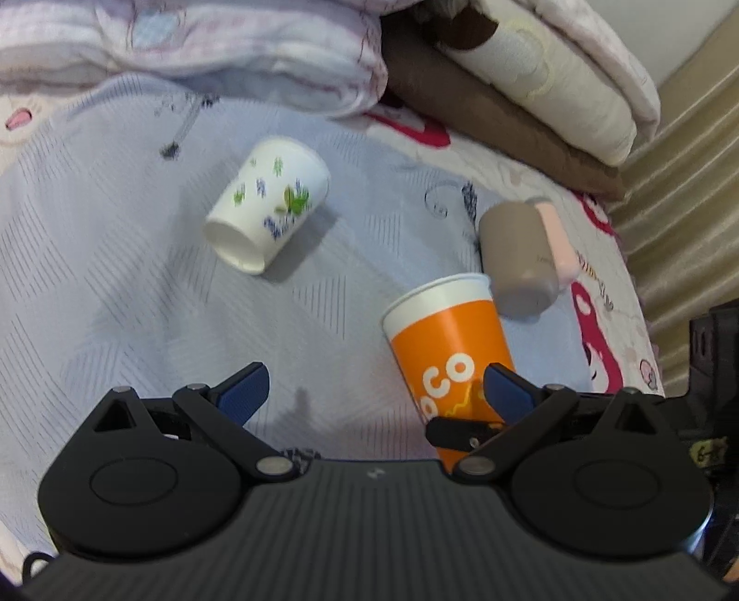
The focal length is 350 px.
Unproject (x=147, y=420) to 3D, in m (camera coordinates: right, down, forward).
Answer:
(-0.057, 0.034, 0.069)

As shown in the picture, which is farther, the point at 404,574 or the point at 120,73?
the point at 120,73

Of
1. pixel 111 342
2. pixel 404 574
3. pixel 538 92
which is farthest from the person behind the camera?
pixel 538 92

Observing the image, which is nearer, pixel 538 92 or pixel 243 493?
pixel 243 493

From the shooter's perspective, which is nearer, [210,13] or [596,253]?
[210,13]

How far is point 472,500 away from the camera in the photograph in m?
0.050

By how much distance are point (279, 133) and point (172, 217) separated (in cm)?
14.3

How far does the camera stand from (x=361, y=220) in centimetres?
30.8

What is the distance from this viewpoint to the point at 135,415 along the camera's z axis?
0.070 m

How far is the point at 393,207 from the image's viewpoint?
1.108 feet

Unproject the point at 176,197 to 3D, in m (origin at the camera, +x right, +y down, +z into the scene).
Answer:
(-0.151, -0.067, 0.228)

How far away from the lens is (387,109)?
1.562 feet

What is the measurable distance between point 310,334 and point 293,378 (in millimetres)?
35

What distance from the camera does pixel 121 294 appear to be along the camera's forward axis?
178 mm

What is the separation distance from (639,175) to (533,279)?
3.588ft

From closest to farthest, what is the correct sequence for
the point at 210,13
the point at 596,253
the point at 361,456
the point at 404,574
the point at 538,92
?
the point at 404,574 < the point at 361,456 < the point at 210,13 < the point at 538,92 < the point at 596,253

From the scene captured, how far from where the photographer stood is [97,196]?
0.197m

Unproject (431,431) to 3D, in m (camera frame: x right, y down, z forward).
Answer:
(0.032, 0.081, 0.177)

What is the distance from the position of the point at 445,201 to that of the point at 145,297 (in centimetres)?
32.1

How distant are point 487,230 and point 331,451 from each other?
25.5cm

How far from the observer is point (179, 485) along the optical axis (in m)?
0.049

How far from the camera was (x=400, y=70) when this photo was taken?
0.420 m

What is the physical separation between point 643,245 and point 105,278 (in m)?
1.321
